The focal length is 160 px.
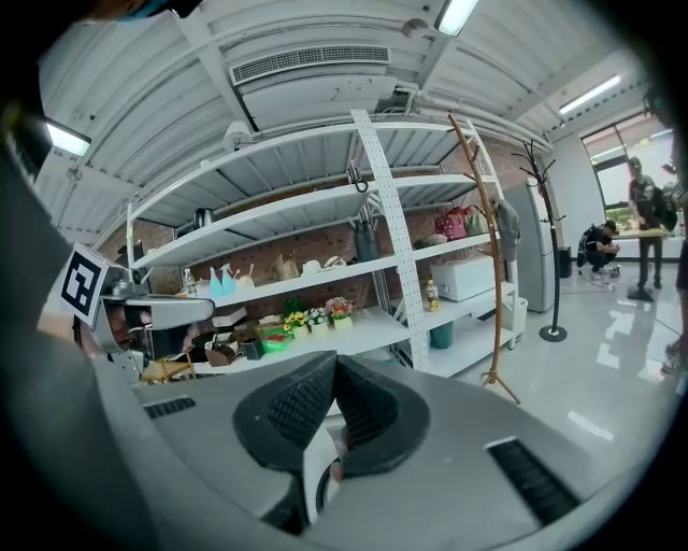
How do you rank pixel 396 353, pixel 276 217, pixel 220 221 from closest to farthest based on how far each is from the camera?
pixel 220 221 < pixel 276 217 < pixel 396 353

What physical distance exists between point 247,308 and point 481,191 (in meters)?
1.979

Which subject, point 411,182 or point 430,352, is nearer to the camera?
point 411,182

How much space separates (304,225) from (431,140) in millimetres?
1263

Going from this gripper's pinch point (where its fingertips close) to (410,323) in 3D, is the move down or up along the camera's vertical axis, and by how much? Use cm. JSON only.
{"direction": "down", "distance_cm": 21.1}

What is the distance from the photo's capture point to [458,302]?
994 millimetres

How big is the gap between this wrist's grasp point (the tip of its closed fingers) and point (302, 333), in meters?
1.096

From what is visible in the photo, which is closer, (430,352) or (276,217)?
(276,217)

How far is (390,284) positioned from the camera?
1518 mm

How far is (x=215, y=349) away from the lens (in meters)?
0.818

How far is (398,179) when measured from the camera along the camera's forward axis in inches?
32.03

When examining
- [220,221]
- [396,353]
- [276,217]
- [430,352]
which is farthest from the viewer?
[396,353]

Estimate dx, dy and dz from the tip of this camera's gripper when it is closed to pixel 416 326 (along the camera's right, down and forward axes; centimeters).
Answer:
(44.2, 23.4, 76.3)

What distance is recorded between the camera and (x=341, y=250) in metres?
1.476

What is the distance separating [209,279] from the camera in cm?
141.0

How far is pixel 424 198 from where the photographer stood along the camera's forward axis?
124.9cm

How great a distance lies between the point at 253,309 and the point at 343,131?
5.330 ft

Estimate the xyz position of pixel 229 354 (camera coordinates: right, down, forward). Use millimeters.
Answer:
(-702, 489, 852)

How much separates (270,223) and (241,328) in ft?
2.824

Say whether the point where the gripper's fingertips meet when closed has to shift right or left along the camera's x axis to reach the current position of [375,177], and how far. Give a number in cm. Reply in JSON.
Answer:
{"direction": "right", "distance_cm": 19.7}

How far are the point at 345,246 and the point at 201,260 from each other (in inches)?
56.49

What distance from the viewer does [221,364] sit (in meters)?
0.813

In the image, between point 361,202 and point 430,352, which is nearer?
point 361,202

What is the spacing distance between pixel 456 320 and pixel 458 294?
791 mm

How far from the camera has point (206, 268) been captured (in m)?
1.398

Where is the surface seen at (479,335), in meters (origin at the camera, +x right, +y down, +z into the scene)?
(1.241, 0.522, 1.152)

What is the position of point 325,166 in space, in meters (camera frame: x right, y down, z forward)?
(-0.129, -0.895, 1.167)
